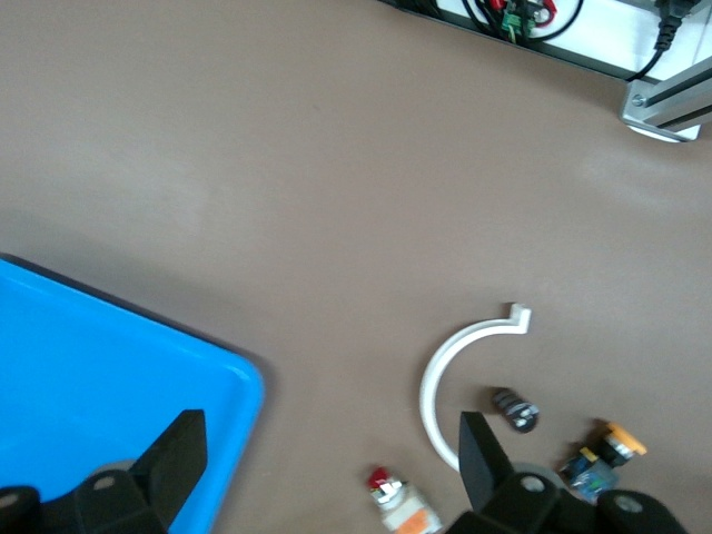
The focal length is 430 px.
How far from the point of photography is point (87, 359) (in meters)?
0.43

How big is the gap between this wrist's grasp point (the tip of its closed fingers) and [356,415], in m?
0.29

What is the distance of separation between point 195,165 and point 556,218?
37.0 centimetres

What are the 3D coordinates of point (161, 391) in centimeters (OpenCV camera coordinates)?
(-20.0, 12.0, 43.3)

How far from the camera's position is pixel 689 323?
452mm

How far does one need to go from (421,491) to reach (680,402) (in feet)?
0.96

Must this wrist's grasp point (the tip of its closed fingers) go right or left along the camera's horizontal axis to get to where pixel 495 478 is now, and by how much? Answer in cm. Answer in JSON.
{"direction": "right", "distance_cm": 4.6}

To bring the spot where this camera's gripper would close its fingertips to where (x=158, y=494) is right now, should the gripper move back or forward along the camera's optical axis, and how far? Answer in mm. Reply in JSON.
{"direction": "back", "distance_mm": 48}

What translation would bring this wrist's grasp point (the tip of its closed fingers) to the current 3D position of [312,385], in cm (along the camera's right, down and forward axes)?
(-3.8, 5.4, 27.6)

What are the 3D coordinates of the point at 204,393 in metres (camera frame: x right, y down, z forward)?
(-0.157, 0.123, 0.434)

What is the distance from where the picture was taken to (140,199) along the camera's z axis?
42.5 centimetres

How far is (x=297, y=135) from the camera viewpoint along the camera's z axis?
1.405 ft

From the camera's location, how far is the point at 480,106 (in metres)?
0.43

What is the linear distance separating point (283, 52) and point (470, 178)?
0.735ft

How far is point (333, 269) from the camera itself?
0.43m

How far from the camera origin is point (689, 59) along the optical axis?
0.44 meters

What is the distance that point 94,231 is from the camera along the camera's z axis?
0.42 m

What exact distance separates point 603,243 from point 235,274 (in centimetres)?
37.9

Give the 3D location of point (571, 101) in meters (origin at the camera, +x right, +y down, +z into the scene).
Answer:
(0.216, -0.174, 0.437)

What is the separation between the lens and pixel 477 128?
1.426 feet

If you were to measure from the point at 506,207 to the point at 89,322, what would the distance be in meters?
0.44

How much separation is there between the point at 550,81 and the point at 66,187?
49.6 cm
